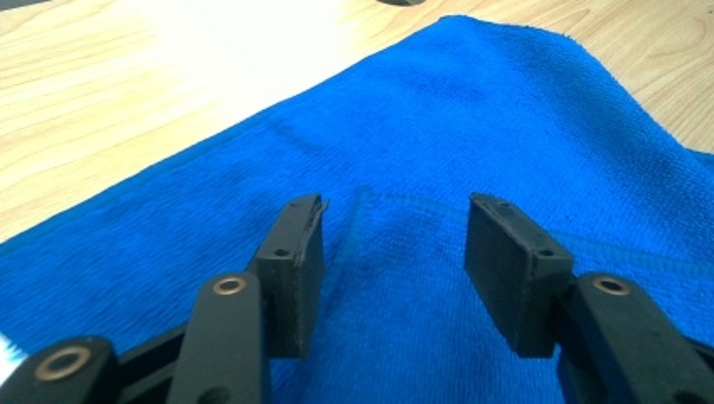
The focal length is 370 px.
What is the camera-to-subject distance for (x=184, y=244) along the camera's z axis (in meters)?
0.12

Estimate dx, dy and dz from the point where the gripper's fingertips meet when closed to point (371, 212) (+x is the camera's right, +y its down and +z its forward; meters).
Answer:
(-0.004, -0.003, 0.027)

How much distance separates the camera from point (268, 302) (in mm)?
72

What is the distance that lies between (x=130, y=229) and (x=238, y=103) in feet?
0.25

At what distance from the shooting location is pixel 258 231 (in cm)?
13.1

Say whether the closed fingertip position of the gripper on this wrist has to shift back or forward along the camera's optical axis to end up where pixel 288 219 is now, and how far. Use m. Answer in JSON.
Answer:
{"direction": "back", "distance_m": 0.026}

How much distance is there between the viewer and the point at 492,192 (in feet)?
0.49

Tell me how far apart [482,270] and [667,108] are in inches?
7.87

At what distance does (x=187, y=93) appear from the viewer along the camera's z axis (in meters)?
0.17

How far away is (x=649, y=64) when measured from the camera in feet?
0.77

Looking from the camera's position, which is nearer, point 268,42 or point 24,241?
point 24,241

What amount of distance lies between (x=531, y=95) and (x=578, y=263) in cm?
10.2

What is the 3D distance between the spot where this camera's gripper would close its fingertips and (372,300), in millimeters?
26

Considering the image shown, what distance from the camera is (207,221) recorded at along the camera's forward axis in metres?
0.13

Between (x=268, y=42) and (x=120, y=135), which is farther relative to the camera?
(x=268, y=42)

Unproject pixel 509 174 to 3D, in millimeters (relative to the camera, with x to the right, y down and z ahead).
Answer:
(67, -12, 161)

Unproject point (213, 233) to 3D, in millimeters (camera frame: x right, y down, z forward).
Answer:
(-51, 11, 128)

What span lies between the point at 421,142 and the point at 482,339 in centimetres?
8.7

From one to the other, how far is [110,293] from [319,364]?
68 millimetres

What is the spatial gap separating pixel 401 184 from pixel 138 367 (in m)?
0.11

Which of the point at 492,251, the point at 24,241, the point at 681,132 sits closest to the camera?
the point at 492,251

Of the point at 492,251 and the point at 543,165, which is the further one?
the point at 543,165

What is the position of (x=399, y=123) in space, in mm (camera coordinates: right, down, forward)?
(20, -37, 172)

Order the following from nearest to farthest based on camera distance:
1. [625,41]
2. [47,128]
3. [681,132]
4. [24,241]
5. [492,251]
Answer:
1. [492,251]
2. [24,241]
3. [47,128]
4. [681,132]
5. [625,41]

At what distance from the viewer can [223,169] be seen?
0.14 metres

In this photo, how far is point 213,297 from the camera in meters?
0.06

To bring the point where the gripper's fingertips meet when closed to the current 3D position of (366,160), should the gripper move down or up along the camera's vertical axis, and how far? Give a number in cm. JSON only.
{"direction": "up", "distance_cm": 2.5}
